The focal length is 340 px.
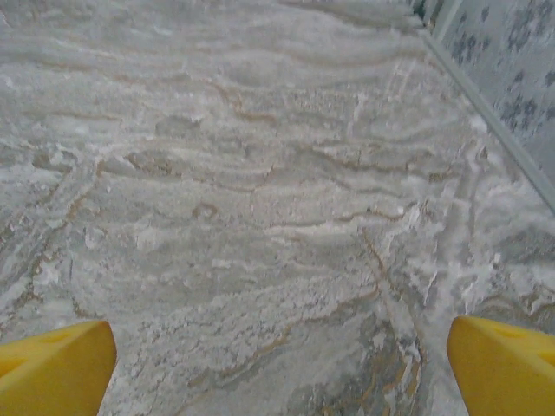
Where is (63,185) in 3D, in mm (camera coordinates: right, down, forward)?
(-131, -14, 204)

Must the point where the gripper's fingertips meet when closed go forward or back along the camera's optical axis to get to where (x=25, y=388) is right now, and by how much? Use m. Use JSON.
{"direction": "back", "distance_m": 0.030}

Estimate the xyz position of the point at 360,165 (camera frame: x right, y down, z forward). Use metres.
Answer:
(0.057, -0.030, 0.238)

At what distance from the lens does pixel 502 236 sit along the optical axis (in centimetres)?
21.5

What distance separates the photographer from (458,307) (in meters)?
0.18

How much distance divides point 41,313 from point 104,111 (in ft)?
0.48

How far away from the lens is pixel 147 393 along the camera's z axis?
0.15m

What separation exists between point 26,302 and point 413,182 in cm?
23.6

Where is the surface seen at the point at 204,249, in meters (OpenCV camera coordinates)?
(-0.042, 0.023, 0.190)

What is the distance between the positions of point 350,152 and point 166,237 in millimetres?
139

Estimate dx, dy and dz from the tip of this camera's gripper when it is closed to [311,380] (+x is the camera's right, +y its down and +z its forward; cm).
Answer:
(1.4, 4.5, 6.4)

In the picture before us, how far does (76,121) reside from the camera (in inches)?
9.25

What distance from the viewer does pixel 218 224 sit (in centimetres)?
19.9

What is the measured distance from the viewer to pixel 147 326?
164 mm

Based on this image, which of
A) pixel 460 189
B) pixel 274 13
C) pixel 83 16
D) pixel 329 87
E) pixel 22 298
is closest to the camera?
pixel 22 298

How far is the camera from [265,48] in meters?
0.31

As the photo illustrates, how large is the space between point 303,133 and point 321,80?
7.0cm

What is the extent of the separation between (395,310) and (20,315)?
0.19 meters

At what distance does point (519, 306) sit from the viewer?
0.19m

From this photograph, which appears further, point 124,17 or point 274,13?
point 274,13

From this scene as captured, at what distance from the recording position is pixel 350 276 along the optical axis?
189mm

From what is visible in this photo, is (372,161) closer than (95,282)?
No

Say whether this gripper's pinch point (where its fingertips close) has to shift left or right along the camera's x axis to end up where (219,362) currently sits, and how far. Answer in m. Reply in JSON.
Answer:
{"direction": "left", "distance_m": 0.029}

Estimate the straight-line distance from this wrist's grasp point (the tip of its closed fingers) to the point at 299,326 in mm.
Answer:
82

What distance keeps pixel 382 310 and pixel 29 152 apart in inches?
9.32

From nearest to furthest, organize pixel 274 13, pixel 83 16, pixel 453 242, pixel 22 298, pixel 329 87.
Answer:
pixel 22 298
pixel 453 242
pixel 329 87
pixel 83 16
pixel 274 13

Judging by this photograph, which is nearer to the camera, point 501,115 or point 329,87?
point 329,87
